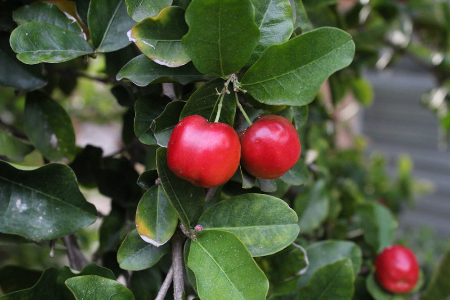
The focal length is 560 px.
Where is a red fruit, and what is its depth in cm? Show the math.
Pixel: (203, 151)
Edge pixels: (170, 137), (238, 166)
Apparent size = √((238 − 170)² + (166 − 137)²) = 74 px
Real size ≈ 2.2 cm
Distance = focal length × real size ÷ apparent size = 560 × 2.2 ÷ 74 = 16.6 cm
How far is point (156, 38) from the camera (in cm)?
17.9
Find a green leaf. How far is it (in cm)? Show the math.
Pixel: (298, 68)
Edge pixels: (249, 92), (351, 39)
Apparent size = √((351 − 249)² + (92 − 39)²) = 115 px
Real size ≈ 3.5 cm
Distance = focal length × real size ÷ apparent size = 560 × 3.5 ÷ 115 = 17.0 cm
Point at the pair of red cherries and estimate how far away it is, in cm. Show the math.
Pixel: (231, 149)
Edge pixels: (167, 153), (300, 145)
Apparent size = √((300 − 167)² + (153 − 145)²) = 133 px
Real size ≈ 4.1 cm
Distance = focal length × real size ÷ apparent size = 560 × 4.1 ÷ 133 = 17.3 cm
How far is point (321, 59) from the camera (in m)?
0.17
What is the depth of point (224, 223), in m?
0.19
